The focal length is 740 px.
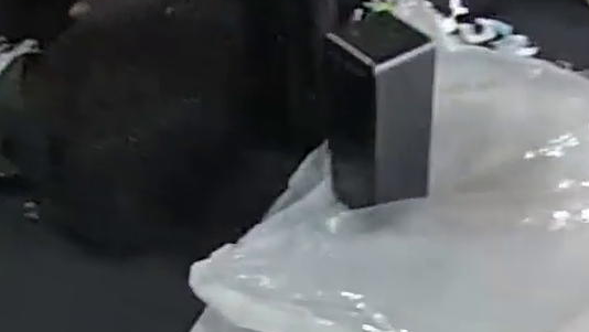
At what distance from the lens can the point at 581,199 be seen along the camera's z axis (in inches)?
16.92

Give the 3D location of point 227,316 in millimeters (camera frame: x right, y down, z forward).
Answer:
(-37, 86, 419)

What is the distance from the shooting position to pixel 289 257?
45.6 cm

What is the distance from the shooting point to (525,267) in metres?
0.396

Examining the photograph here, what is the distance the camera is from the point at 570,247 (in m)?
0.399

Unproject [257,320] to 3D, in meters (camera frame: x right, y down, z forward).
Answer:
(-0.020, 0.087, 0.412)

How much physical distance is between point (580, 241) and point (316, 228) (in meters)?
0.166

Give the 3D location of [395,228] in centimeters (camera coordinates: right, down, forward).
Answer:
(6.4, 4.0, 45.5)

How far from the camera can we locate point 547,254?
0.401 m

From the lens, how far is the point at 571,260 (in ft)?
1.280

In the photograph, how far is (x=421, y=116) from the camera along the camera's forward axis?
454 mm

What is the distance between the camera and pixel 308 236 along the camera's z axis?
18.54 inches

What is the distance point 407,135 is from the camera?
45.1cm
